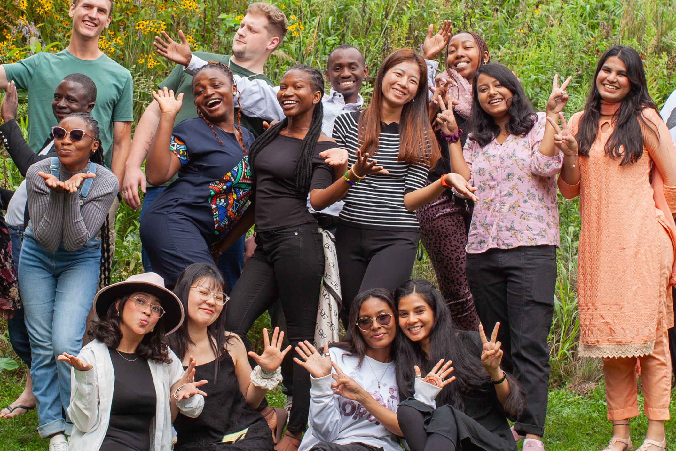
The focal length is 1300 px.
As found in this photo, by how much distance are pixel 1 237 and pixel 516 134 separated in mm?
2231

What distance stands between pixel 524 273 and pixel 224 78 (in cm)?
153

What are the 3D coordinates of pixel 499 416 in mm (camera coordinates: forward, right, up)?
(5219, 633, -750)

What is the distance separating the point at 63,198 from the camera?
206 inches

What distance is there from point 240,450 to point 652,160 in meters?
2.05

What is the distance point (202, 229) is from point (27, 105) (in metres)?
2.29

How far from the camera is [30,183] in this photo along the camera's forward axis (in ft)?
17.2

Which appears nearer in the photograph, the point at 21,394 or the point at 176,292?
the point at 176,292

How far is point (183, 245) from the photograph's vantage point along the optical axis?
5570 millimetres

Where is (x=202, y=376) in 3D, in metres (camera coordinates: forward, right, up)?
(5.19, -0.54, -0.60)

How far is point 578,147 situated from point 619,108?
0.23 m

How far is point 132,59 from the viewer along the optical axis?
873 cm

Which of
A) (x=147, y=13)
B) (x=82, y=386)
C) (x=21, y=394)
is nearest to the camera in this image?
(x=82, y=386)

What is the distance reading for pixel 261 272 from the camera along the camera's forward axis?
5565 mm

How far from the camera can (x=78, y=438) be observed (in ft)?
16.3

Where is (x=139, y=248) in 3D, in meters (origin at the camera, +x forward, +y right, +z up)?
(7.02, -1.07, -0.12)

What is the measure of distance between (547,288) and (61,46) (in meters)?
4.56

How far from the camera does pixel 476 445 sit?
4.89 meters

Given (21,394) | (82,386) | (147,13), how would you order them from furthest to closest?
(147,13), (21,394), (82,386)

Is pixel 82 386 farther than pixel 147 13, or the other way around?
pixel 147 13

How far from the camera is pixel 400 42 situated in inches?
351

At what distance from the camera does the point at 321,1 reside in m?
9.04
